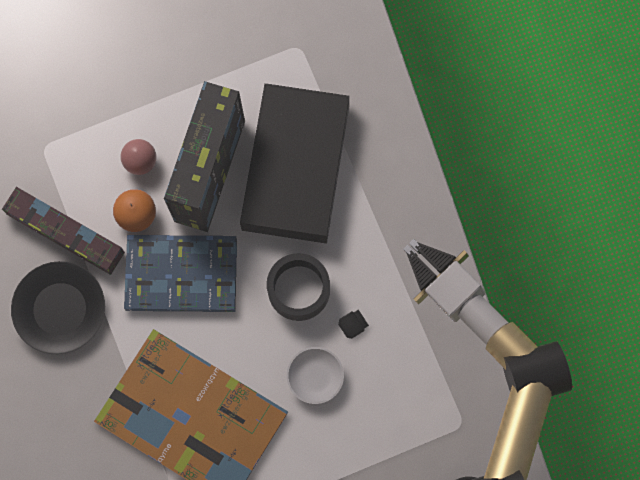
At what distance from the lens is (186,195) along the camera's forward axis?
2177 mm

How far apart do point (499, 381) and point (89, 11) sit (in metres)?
0.894

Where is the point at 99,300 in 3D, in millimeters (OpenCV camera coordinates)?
(-342, 94, 2279)

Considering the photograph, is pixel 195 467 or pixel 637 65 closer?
pixel 195 467

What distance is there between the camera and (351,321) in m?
2.275

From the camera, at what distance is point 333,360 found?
2.254 m

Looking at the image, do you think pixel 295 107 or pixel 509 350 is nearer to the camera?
pixel 509 350

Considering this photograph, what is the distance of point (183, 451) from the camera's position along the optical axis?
7.309 ft

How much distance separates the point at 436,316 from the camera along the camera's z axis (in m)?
2.284

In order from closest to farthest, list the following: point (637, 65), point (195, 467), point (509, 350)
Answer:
point (509, 350), point (195, 467), point (637, 65)

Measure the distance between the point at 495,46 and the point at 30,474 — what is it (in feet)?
4.686

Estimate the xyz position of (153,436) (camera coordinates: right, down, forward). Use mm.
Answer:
(-253, 299, 2234)

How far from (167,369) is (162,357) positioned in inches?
0.80

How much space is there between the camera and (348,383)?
226.1cm

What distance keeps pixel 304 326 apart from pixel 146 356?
24.8 cm

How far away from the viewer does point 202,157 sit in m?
2.190

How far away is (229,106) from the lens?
2207mm

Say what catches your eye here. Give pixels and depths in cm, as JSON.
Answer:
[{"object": "plug", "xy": [353, 324], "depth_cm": 227.4}, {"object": "box", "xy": [205, 156], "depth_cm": 219.0}]
